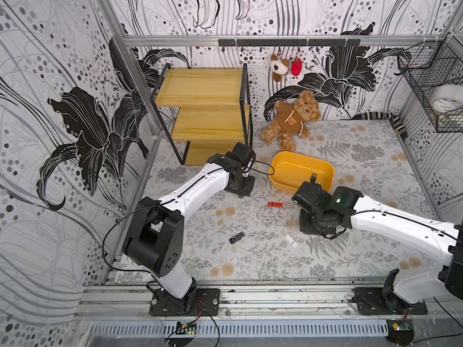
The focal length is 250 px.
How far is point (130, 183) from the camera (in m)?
1.03
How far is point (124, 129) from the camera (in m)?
0.98
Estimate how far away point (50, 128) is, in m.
0.65
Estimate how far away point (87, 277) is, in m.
0.80
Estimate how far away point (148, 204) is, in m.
0.47
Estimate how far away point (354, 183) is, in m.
1.01
